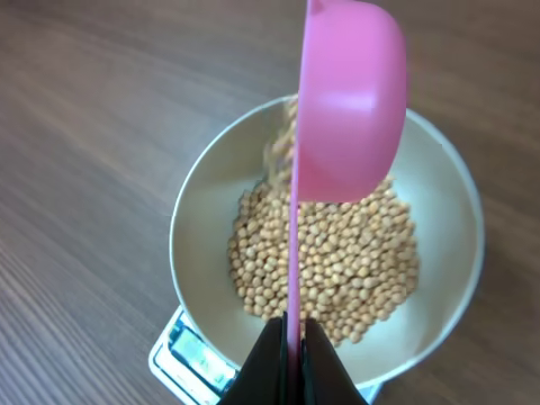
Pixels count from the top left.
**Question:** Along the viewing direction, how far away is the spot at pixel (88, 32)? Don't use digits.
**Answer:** Nineteen inches.

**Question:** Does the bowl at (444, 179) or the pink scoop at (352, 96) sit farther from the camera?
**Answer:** The bowl.

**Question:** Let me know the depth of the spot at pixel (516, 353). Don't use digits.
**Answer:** Nine inches.

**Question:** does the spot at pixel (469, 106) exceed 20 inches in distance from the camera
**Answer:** No.

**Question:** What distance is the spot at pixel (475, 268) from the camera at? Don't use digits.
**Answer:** Six inches.

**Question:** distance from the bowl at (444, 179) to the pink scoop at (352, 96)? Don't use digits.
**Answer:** Five inches.

